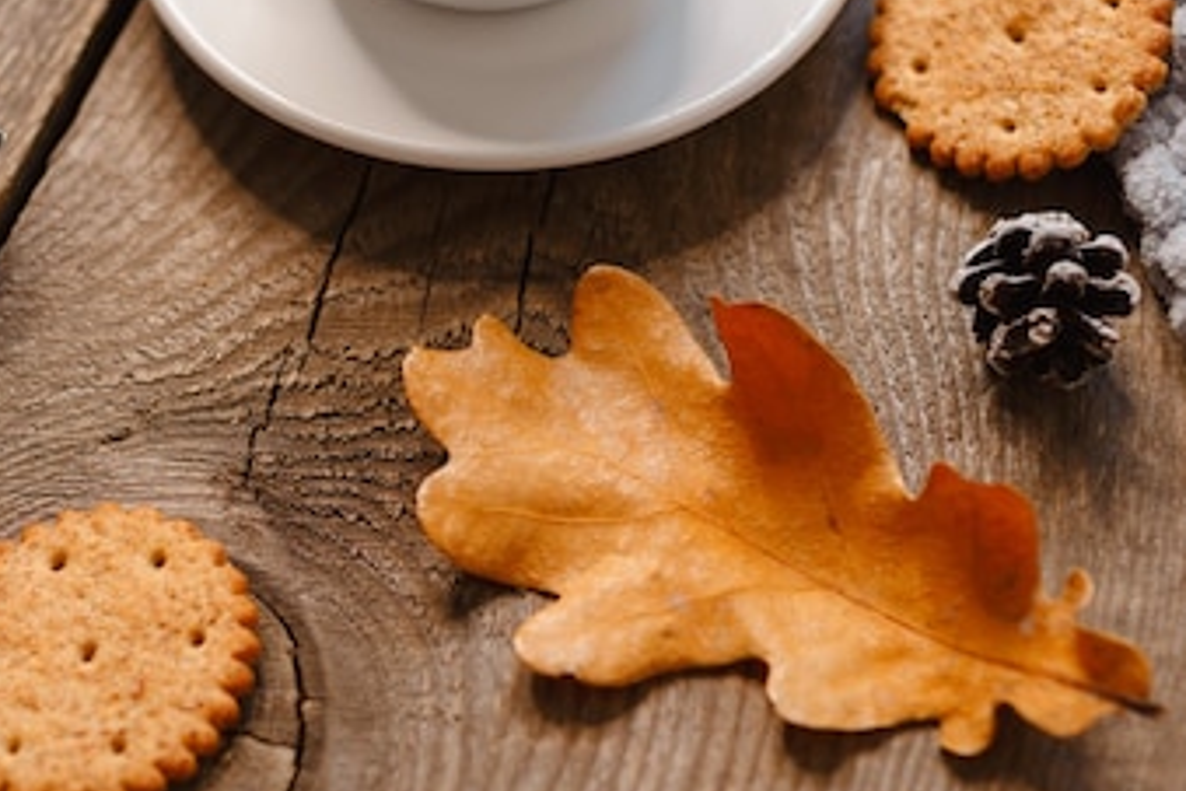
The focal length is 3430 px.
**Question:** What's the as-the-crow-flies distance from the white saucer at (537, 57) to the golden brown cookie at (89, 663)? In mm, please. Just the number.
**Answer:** 133

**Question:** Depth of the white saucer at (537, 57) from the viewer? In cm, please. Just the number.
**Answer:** 59.4

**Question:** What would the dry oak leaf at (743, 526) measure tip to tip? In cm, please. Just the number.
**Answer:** 12.8

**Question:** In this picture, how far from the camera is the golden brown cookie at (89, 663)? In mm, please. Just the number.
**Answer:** 544

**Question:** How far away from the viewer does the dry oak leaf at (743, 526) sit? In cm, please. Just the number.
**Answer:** 54.9

